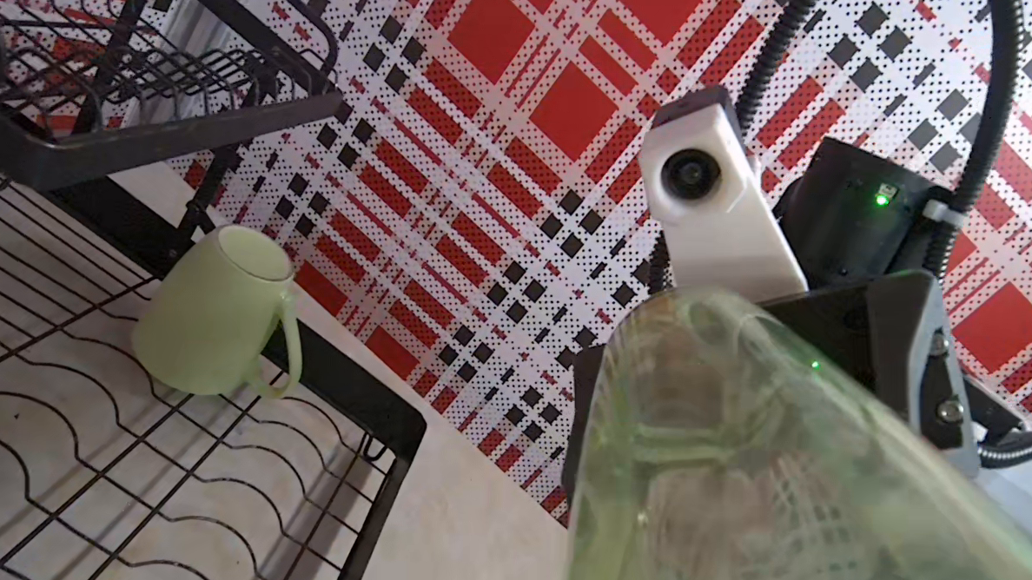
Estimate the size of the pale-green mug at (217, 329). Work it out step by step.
True size ≈ 12.1 cm
Opposite edges: (214, 393), (222, 227)
Size in pixels = √((222 − 214)² + (393 − 227)²) = 166 px
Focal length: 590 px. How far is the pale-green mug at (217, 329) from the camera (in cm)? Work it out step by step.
Distance = focal length × true size ÷ size in pixels = 590 × 12.1 ÷ 166 = 43.0 cm
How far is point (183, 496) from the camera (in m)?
0.405
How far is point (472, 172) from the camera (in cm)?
66.4
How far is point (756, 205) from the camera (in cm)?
21.3
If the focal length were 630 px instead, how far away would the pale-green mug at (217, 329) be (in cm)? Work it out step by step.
Distance = focal length × true size ÷ size in pixels = 630 × 12.1 ÷ 166 = 45.9 cm
